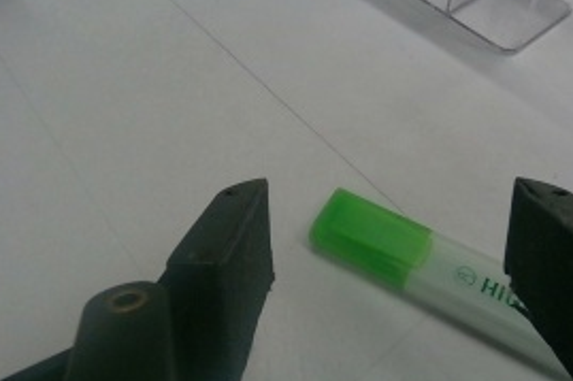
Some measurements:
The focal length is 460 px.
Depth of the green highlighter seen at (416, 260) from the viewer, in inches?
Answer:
6.3 inches.
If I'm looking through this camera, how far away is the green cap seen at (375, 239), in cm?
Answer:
16.4 centimetres.
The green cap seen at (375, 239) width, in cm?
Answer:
2.2 centimetres.
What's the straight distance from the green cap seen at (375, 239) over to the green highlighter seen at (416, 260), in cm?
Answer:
1.6 centimetres.
